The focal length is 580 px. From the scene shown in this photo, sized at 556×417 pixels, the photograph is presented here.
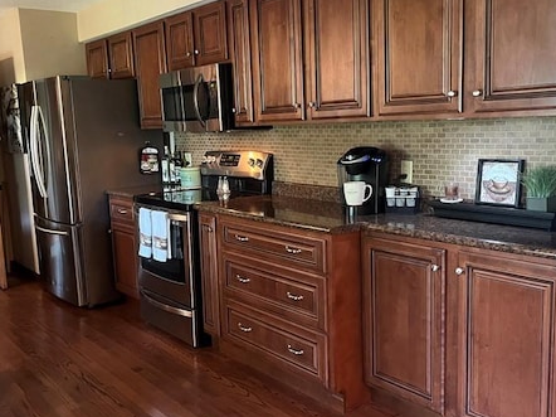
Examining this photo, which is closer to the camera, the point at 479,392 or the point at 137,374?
the point at 479,392

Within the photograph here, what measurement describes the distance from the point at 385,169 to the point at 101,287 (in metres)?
2.49

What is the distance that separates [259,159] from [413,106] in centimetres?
148

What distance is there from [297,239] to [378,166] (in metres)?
0.57

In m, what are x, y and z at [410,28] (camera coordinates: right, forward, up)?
(0.56, 2.53, 0.77)

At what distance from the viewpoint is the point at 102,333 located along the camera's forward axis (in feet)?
12.8

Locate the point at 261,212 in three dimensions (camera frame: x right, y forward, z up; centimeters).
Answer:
(-9, 310, -2)

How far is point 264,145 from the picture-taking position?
3.90m

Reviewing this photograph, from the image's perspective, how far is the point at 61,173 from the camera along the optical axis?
427 centimetres

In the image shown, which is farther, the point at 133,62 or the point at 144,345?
the point at 133,62

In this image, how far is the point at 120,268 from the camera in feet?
14.4

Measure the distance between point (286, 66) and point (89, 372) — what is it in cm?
204

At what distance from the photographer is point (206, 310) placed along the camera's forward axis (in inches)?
137

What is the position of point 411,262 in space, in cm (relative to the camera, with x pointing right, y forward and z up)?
(56, 248, -23)

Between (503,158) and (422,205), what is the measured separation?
18.1 inches

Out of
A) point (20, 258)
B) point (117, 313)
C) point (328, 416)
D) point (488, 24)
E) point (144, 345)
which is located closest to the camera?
point (488, 24)

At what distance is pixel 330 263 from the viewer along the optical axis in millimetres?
2626

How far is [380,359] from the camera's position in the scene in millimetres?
2693

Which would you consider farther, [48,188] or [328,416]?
[48,188]

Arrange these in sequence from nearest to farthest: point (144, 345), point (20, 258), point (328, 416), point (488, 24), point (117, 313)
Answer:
point (488, 24)
point (328, 416)
point (144, 345)
point (117, 313)
point (20, 258)

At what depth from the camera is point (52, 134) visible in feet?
13.9

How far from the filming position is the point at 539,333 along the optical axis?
6.87 ft

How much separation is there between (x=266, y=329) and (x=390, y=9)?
65.7 inches
